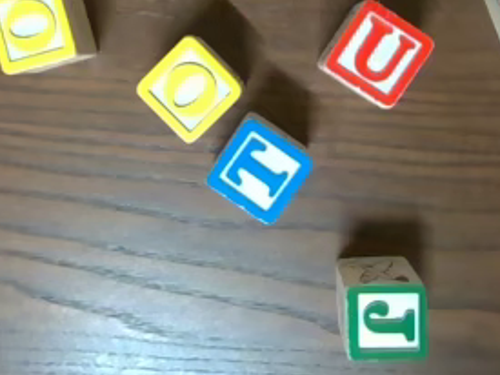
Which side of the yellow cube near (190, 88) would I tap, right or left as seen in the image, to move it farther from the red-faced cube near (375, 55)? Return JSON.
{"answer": "right"}

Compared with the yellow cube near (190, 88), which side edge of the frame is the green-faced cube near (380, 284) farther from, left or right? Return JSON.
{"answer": "left"}

